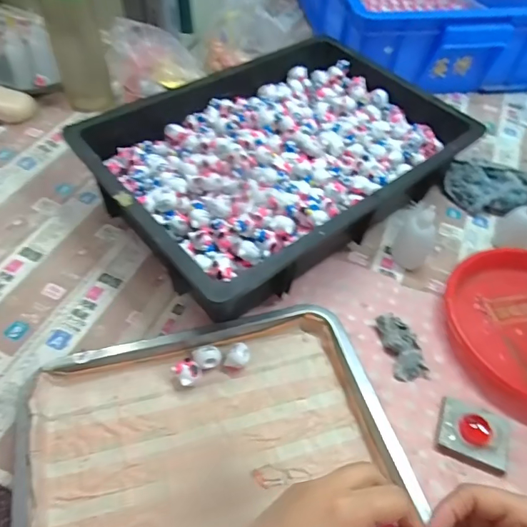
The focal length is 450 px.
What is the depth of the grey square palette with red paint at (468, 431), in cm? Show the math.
Edges: (437, 421), (509, 449)
Actual size: about 7.2 cm
Apparent size = sqrt((509 - 437)^2 + (449 - 421)^2) = 77 px
Depth = focal length * actual size / apparent size = 450 * 7.2 / 77 = 42.1 cm
